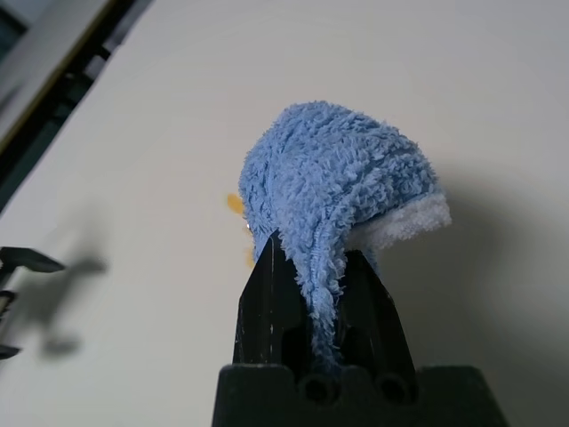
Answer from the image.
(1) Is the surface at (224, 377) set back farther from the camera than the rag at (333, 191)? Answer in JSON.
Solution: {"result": false}
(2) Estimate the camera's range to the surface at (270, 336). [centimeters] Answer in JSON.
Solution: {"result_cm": 7.4}
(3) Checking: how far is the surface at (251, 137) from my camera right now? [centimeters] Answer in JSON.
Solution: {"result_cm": 33.3}
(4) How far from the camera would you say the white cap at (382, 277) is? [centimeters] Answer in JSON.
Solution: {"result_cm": null}
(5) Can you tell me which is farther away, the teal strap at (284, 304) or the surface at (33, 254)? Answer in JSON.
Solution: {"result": null}
